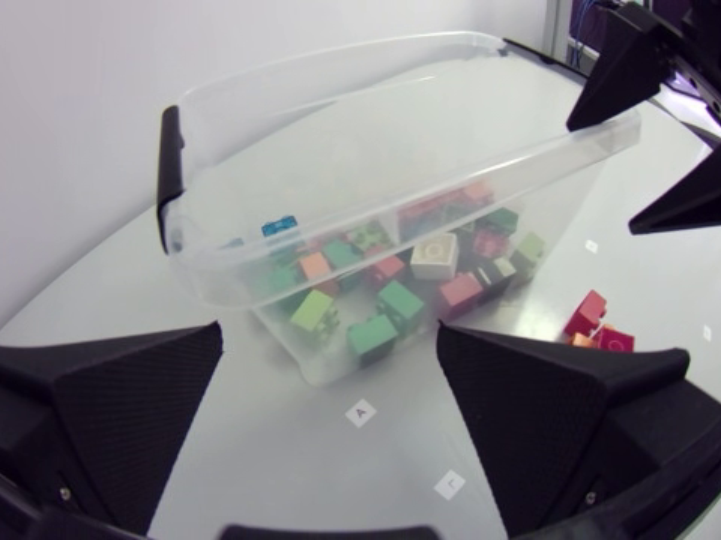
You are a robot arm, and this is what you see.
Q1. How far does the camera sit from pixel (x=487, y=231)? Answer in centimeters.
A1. around 17.1 centimeters

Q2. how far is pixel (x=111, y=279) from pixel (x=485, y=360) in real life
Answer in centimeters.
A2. around 39.4 centimeters

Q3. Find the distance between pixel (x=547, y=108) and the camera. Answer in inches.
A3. around 8.9 inches

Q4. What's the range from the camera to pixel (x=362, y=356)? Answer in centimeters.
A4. around 23.0 centimeters

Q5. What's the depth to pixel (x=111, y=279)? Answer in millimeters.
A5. around 316 millimeters

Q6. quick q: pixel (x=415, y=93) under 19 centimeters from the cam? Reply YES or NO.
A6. NO

